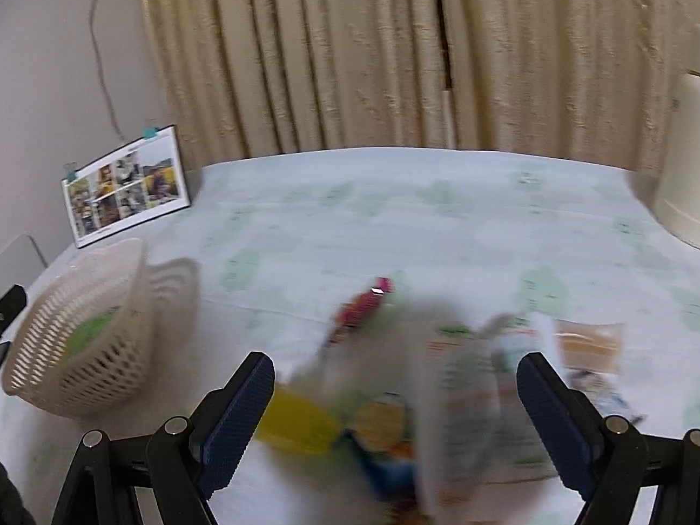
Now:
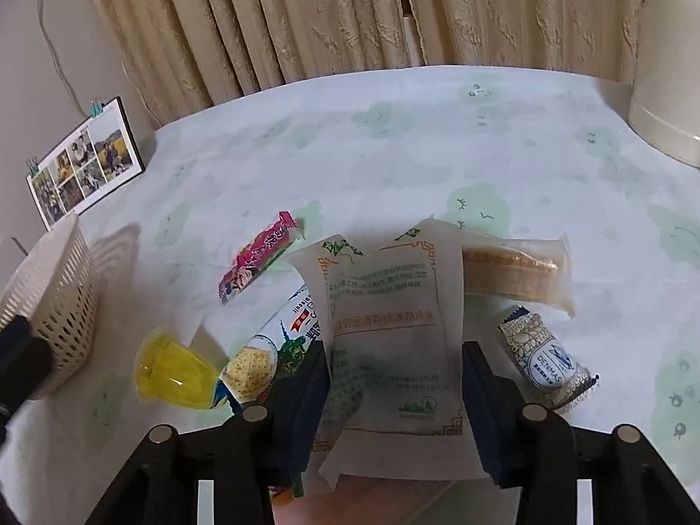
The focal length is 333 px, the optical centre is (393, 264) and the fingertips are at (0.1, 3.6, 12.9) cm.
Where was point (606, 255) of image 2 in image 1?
[642, 328]
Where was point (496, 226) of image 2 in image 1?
[558, 305]
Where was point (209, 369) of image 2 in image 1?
[327, 417]
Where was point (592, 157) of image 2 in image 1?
[626, 245]
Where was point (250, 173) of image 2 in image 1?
[324, 233]
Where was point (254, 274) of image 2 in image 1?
[351, 331]
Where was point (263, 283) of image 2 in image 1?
[362, 341]
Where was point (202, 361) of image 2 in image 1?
[319, 409]
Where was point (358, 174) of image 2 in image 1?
[435, 250]
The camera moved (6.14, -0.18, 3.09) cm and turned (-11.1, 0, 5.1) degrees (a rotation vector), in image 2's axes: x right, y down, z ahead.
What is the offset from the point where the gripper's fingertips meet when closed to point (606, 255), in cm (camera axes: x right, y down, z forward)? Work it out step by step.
Match in image 1: (642, 328)
Lens distortion: too large to triangulate
Estimated depth: about 16.3 cm
Right of the camera: about 12.2 cm
Down from the camera: about -0.5 cm
Offset = (right, down, depth) - fingertips = (12.2, -0.5, 16.3) - (0.1, 3.6, 12.9) = (12.1, -4.1, 3.4) cm
Between the fingers? no
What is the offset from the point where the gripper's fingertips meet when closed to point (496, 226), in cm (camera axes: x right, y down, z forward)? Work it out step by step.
Match in image 1: (558, 305)
Lens distortion: too large to triangulate
Estimated depth: about 19.3 cm
Right of the camera: about 6.2 cm
Down from the camera: about -2.3 cm
Offset = (right, down, depth) - fingertips = (6.2, -2.3, 19.3) - (0.1, 3.6, 12.9) = (6.1, -5.9, 6.4) cm
Between the fingers? no
